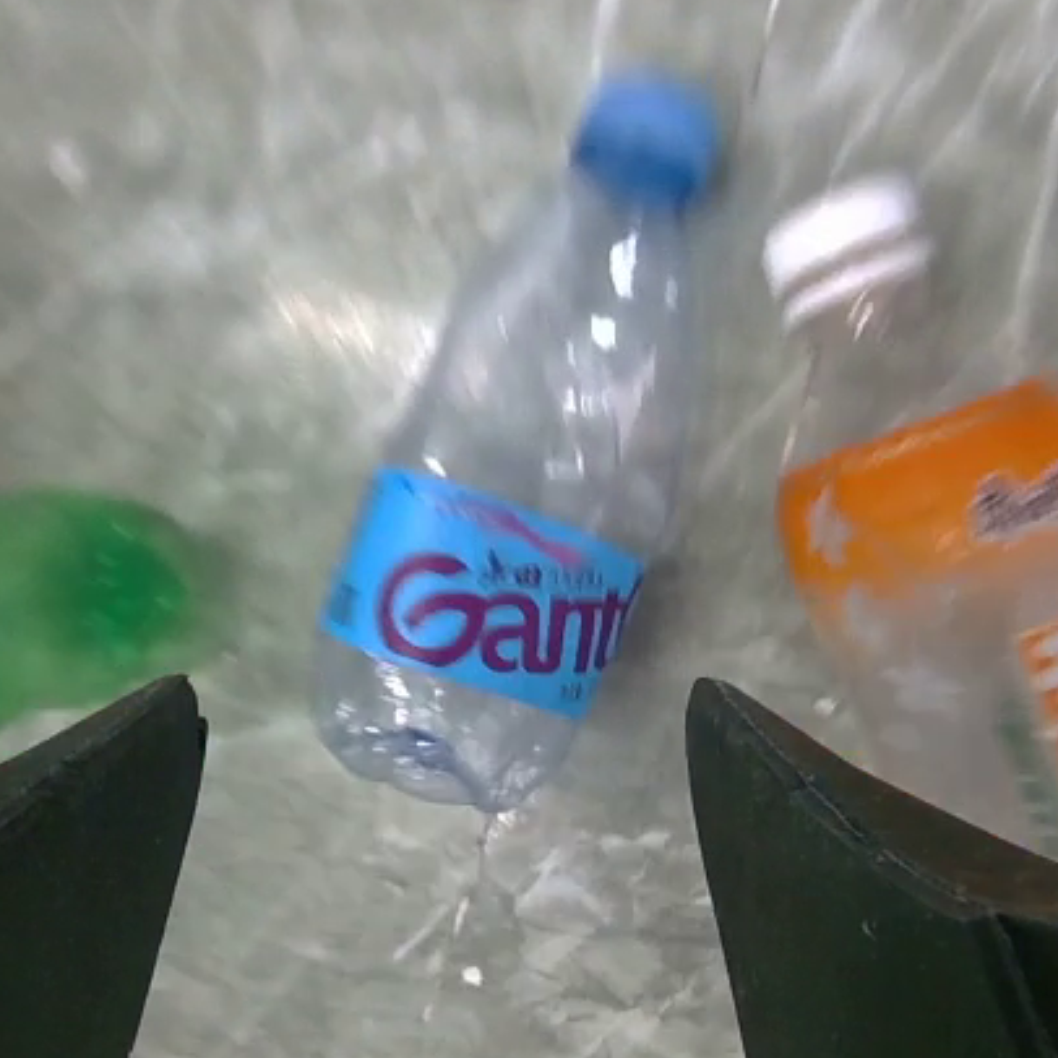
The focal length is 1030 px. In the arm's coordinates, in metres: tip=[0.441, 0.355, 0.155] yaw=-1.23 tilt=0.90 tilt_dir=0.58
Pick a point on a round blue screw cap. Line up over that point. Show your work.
Round blue screw cap: at (650, 134)
Spot straight below the gripper: (539, 665)
Offset right in the picture ≈ 0.019 m
Offset up in the picture ≈ 0.114 m
Picture right, in the arm's axes = (cos(yaw), sin(yaw)) = (cos(-1.23), sin(-1.23)) = (0.334, -0.942)
Picture up, in the arm's axes = (-sin(yaw), cos(yaw)) = (0.942, 0.334)
Move = offset right * picture right + offset up * picture up = 0.019 * (0.334, -0.942) + 0.114 * (0.942, 0.334) = (0.114, 0.020) m
Target = tip + move = (0.441, 0.355) + (0.114, 0.020) = (0.555, 0.375) m
Length of the move = sqrt(0.114^2 + 0.020^2) = 0.116 m
Lined up to begin with (within 0.02 m)? 0.116 >= 0.02, so no
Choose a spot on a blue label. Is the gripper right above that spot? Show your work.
Blue label: at (465, 585)
Spot straight below the gripper: (539, 665)
Offset right in the picture ≈ -0.013 m
Offset up in the picture ≈ 0.016 m
Picture right, in the arm's axes = (cos(yaw), sin(yaw)) = (cos(-1.23), sin(-1.23)) = (0.334, -0.942)
Picture up, in the arm's axes = (-sin(yaw), cos(yaw)) = (0.942, 0.334)
Move = offset right * picture right + offset up * picture up = -0.013 * (0.334, -0.942) + 0.016 * (0.942, 0.334) = (0.011, 0.018) m
Target = tip + move = (0.441, 0.355) + (0.011, 0.018) = (0.452, 0.373) m
Length of the move = sqrt(0.011^2 + 0.018^2) = 0.021 m
Lined up (within 0.02 m)? 0.021 >= 0.02, so no
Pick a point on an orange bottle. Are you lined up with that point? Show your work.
Orange bottle: at (957, 519)
Spot straight below the gripper: (539, 665)
Offset right in the picture ≈ 0.078 m
Offset up in the picture ≈ 0.028 m
Picture right, in the arm's axes = (cos(yaw), sin(yaw)) = (cos(-1.23), sin(-1.23)) = (0.334, -0.942)
Picture up, in the arm's axes = (-sin(yaw), cos(yaw)) = (0.942, 0.334)
Move = offset right * picture right + offset up * picture up = 0.078 * (0.334, -0.942) + 0.028 * (0.942, 0.334) = (0.052, -0.064) m
Target = tip + move = (0.441, 0.355) + (0.052, -0.064) = (0.493, 0.291) m
Length of the move = sqrt(0.052^2 + (-0.064)^2) = 0.082 m
Lined up (within 0.02 m)? 0.082 >= 0.02, so no
